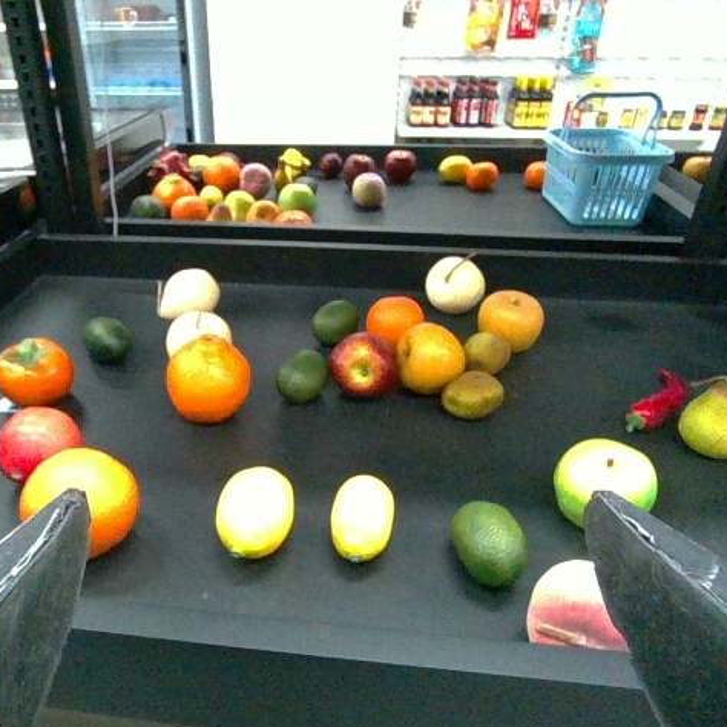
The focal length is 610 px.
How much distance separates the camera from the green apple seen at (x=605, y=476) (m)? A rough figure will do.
About 0.54 metres

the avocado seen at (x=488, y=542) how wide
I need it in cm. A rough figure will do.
About 6 centimetres

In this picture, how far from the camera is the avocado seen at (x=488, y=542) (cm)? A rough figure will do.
About 50 centimetres

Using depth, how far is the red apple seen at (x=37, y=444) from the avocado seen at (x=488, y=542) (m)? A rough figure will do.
About 0.42 metres

